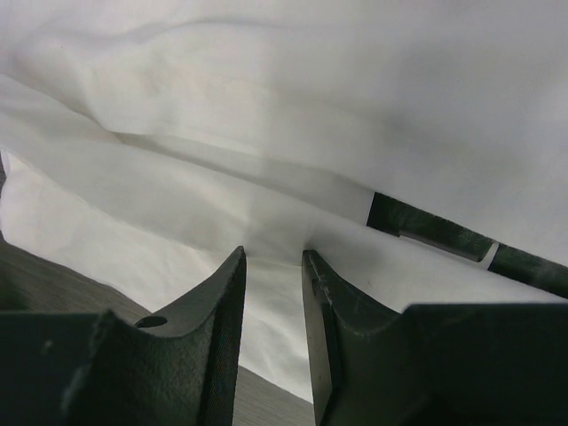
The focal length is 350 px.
Tell me the distance from the camera to the spot at pixel (340, 242). Reply in plain English.

The distance from the camera to the spot at pixel (340, 242) is 140mm.

What's the as-the-crow-flies distance from the spot at pixel (340, 242) to the spot at pixel (327, 48)? Reply in plain English.

The vector from the spot at pixel (340, 242) to the spot at pixel (327, 48) has a length of 72mm.

From where this photo was taken, how far away is the spot at pixel (355, 248)? Reply in plain English.

The spot at pixel (355, 248) lies at roughly 139mm from the camera.

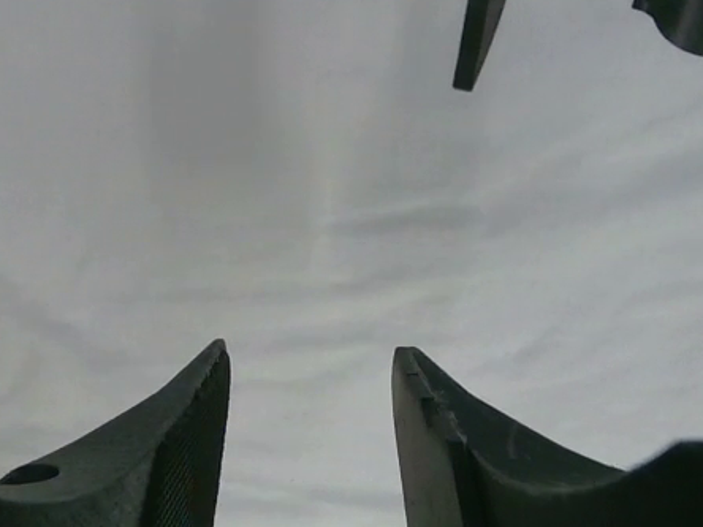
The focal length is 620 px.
Tell me the distance from the camera to the spot at pixel (154, 309). Reply in plain English.

The distance from the camera to the spot at pixel (154, 309) is 219mm.

What's the as-the-crow-flies distance from the spot at pixel (154, 309) to the spot at pixel (307, 231)? Reply in plain English.

The vector from the spot at pixel (154, 309) to the spot at pixel (307, 231) has a length of 63mm.

From where this photo was taken, how far away is the spot at pixel (143, 266)? Reply in plain English.

The spot at pixel (143, 266) lies at roughly 213mm from the camera.

